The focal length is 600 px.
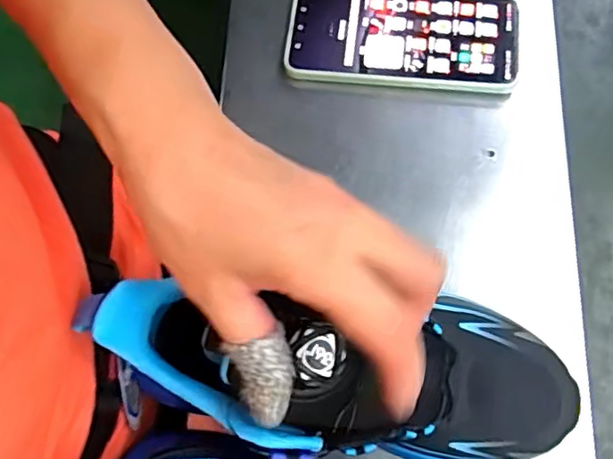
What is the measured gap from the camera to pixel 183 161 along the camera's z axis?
0.677 feet

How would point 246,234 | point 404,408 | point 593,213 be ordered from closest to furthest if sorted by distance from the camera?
point 246,234 → point 404,408 → point 593,213

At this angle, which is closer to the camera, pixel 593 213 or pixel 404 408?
pixel 404 408

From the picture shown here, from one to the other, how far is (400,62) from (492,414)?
240 millimetres

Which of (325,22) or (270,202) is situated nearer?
(270,202)

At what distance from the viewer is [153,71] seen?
221 mm

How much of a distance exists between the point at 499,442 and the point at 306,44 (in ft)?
0.940

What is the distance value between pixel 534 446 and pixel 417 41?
0.885ft

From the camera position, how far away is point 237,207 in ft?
0.668

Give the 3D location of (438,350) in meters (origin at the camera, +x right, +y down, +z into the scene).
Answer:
(0.065, 0.059, 0.291)

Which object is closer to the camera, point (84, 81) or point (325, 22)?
point (84, 81)

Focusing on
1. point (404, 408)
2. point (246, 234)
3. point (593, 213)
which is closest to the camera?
point (246, 234)

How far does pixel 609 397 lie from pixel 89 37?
346 mm

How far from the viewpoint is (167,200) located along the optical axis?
0.671 feet

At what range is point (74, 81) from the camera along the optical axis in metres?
0.216

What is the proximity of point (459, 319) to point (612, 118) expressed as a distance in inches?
8.46

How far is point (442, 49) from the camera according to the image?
410 mm

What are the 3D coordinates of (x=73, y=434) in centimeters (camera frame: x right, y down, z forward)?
(-10.4, 9.3, 28.2)

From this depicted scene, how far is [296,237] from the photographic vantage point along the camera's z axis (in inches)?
7.94

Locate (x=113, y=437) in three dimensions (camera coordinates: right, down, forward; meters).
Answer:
(-0.096, 0.105, 0.312)

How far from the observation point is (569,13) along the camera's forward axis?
17.39 inches

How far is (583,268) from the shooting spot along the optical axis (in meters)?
0.386

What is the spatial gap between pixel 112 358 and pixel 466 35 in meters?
0.307
